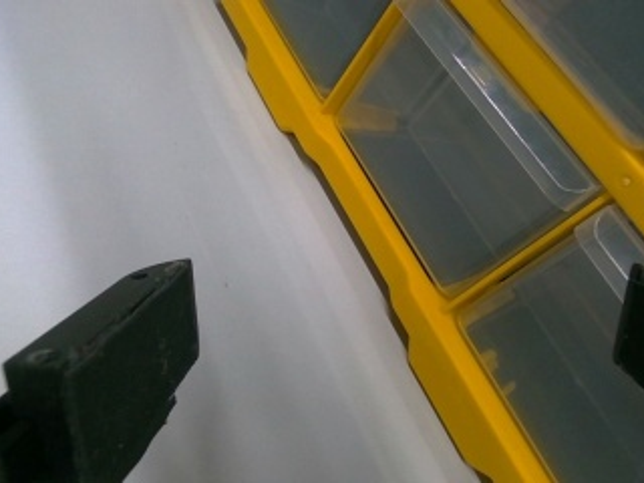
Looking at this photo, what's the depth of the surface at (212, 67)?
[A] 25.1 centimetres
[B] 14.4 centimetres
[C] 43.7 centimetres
A
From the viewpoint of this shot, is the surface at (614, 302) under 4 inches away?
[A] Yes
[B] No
B
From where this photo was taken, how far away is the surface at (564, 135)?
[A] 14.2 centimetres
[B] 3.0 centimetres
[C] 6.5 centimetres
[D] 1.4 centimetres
A
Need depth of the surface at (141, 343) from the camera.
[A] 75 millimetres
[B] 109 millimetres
A
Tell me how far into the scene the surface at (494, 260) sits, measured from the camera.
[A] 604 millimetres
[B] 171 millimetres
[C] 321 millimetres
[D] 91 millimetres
B
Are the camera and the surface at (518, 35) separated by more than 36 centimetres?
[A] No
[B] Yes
A
